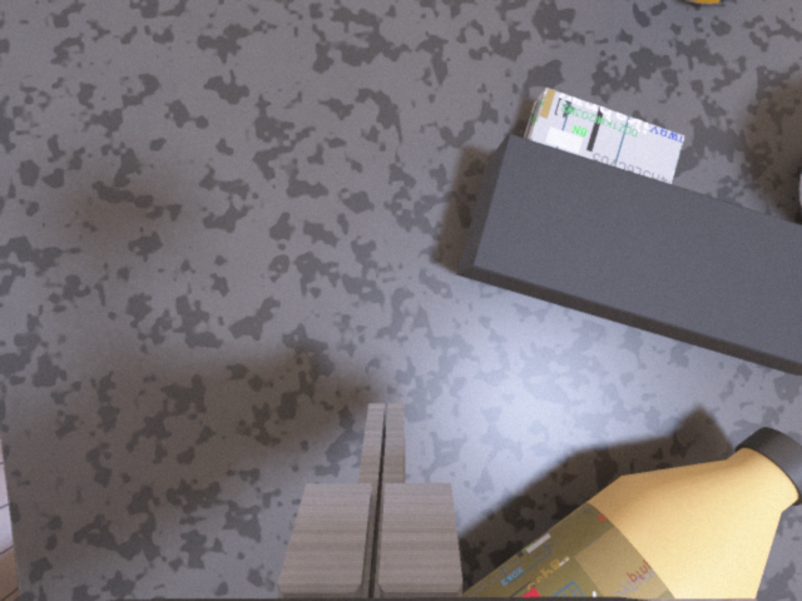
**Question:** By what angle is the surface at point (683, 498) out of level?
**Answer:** About 59 degrees

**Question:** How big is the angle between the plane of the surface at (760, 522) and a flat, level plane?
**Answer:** About 25 degrees

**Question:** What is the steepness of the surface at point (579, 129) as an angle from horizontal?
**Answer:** About 0 degrees

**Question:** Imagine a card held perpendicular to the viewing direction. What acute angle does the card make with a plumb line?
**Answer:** About 85 degrees

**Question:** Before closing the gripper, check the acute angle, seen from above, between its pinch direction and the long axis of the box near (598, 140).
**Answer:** About 19 degrees

